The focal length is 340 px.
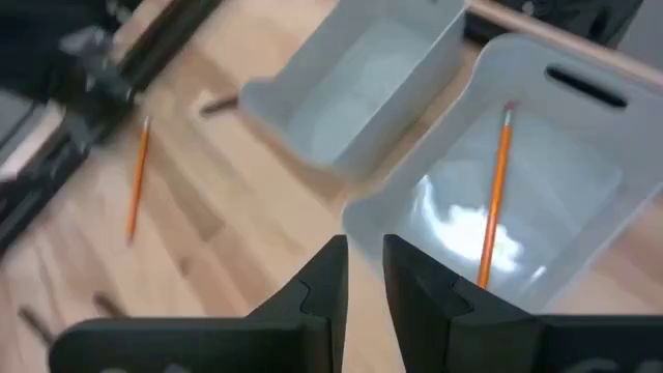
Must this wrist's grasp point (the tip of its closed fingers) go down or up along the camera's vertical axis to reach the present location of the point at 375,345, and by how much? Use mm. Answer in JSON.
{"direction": "down", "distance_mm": 119}

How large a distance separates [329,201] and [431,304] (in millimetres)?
287

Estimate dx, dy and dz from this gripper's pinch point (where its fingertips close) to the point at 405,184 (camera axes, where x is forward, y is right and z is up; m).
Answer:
(0.207, 0.059, 0.022)

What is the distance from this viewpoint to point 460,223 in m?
0.296

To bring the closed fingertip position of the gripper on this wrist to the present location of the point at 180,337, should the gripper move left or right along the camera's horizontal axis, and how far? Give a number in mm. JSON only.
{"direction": "left", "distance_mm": 27}

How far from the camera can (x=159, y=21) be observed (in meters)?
0.543

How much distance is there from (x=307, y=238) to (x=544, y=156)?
23.1 centimetres

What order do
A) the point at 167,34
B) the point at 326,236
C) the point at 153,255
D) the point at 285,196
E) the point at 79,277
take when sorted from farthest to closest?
the point at 167,34
the point at 79,277
the point at 153,255
the point at 285,196
the point at 326,236

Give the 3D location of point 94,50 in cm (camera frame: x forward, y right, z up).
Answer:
(55.0, -39.1, 22.9)

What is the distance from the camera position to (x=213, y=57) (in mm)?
489

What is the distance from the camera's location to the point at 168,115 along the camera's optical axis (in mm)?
490

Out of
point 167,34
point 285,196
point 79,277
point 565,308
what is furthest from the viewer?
point 167,34

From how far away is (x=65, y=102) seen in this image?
468mm

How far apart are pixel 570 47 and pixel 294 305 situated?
284 mm

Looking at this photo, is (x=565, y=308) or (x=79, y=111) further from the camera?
(x=79, y=111)

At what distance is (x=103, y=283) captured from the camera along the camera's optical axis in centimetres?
44.0

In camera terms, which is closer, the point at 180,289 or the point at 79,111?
the point at 180,289

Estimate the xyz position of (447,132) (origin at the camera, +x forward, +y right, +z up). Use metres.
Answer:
(0.307, 0.106, 0.052)

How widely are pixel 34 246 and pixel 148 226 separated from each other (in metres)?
0.239

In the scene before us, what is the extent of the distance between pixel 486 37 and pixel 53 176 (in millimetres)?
631

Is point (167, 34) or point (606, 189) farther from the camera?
point (167, 34)

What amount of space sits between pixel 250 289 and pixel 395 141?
8.47 inches

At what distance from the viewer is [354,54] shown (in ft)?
1.293

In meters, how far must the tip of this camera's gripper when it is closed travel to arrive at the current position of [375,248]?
0.198

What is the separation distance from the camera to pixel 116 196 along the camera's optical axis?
480 millimetres

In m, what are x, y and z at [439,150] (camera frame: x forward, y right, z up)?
(0.318, 0.102, 0.036)

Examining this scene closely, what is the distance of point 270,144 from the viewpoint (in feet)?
1.319
